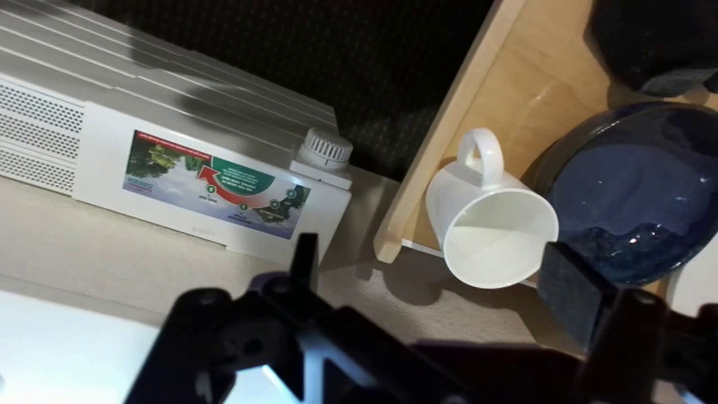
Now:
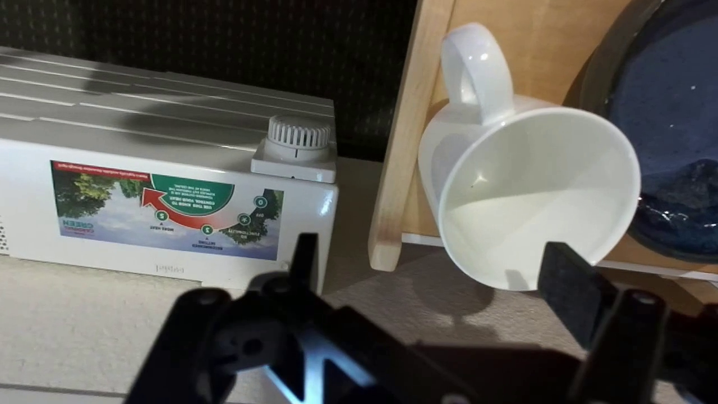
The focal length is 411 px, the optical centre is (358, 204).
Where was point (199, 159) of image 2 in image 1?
[250, 151]
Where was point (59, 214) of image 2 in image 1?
[127, 172]
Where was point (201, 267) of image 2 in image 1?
[229, 234]
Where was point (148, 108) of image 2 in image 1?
[194, 91]
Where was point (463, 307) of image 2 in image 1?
[418, 299]
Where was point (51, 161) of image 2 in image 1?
[135, 130]
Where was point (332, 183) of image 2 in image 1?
[348, 189]
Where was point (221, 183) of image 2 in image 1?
[265, 174]
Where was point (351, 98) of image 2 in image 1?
[345, 106]
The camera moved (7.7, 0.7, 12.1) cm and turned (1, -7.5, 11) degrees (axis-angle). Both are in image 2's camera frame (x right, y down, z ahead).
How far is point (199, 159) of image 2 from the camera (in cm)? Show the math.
Match in image 1: (250, 151)
Lens distortion: small
Corrected for the turn = (250, 151) rotated by (-1, 7.5, -11) degrees = (299, 175)
Shift in x = 299 - 199 = 100 px
Pixels from centre = 299 - 358 = -59 px
Depth = (focal length × move right - pixels from centre × move ahead) / shift = (411 × 7.7 - (-59) × 12.1) / 100 = (3164.7 - (-713.9)) / 100 = 3878.6 / 100 = 38.8 cm
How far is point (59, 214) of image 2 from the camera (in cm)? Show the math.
Match in image 1: (127, 172)
Lens distortion: small
Corrected for the turn = (127, 172) rotated by (-1, 7.5, -11) degrees = (192, 218)
Shift in x = 192 - 59 = 133 px
Pixels from centre = 192 - 358 = -166 px
Depth = (focal length × move right - pixels from centre × move ahead) / shift = (411 × 7.7 - (-166) × 12.1) / 133 = (3164.7 - (-2008.6)) / 133 = 5173.3 / 133 = 38.9 cm
